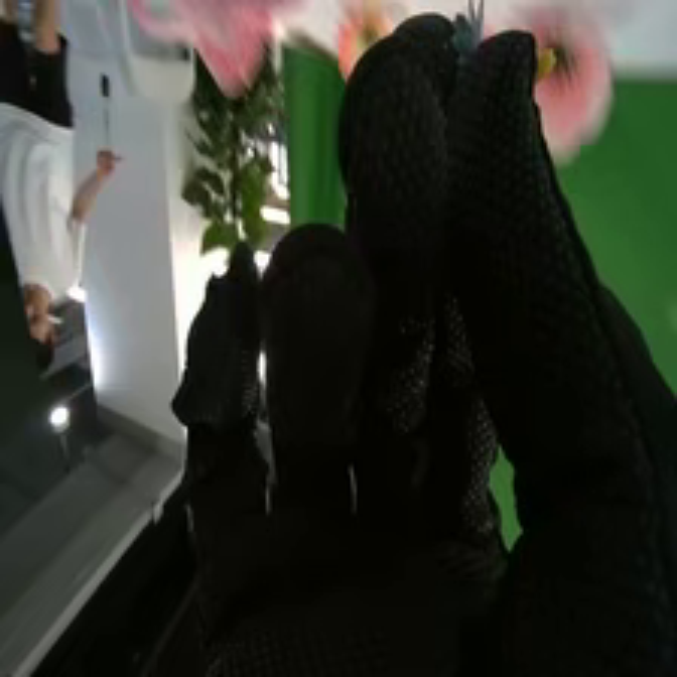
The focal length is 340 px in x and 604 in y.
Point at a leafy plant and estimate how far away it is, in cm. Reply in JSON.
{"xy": [228, 179], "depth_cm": 278.0}
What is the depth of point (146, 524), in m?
2.739
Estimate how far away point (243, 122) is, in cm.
269.7
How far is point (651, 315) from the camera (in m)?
1.012
